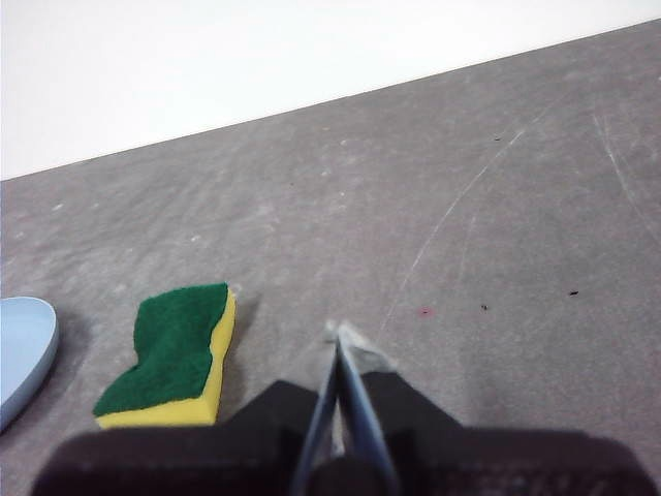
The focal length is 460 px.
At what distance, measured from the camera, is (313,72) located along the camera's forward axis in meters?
0.750

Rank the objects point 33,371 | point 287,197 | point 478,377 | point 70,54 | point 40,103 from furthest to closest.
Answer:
1. point 40,103
2. point 70,54
3. point 287,197
4. point 33,371
5. point 478,377

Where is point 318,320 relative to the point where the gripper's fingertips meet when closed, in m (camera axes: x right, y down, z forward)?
(-0.014, 0.027, 0.196)

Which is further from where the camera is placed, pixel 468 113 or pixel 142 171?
pixel 142 171

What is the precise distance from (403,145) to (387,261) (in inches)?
8.80

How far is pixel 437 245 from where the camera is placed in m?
0.365

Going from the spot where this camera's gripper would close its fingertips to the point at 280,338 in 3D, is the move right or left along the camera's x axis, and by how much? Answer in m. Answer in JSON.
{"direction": "left", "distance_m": 0.041}

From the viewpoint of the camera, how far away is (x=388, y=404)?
3.43 inches

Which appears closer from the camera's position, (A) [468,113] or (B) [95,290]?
(B) [95,290]

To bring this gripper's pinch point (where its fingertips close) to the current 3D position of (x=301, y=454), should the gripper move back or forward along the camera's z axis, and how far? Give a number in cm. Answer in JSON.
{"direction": "back", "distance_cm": 5.9}

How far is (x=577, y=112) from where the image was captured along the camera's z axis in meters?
0.492

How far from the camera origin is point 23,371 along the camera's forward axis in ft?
1.180

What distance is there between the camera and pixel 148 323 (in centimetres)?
32.1

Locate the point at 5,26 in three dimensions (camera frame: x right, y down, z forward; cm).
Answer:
(-53.9, -35.7, 74.7)

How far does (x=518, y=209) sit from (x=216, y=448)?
36.1cm

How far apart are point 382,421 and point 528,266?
267 millimetres

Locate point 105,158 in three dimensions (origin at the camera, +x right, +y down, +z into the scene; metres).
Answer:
(-0.418, -0.158, 0.841)

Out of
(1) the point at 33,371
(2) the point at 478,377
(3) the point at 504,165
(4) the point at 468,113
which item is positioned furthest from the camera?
(4) the point at 468,113

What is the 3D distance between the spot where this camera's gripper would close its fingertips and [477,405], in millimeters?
143

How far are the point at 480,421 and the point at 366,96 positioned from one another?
1.976 ft

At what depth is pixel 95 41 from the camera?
750 millimetres

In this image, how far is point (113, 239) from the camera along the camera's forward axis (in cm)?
53.9

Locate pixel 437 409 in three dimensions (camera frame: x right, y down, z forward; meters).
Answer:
(0.018, 0.029, 0.084)

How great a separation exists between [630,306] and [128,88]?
2.620 feet

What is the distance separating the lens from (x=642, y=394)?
0.737 feet

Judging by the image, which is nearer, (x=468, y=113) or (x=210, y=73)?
(x=468, y=113)

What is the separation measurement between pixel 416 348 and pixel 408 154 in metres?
0.286
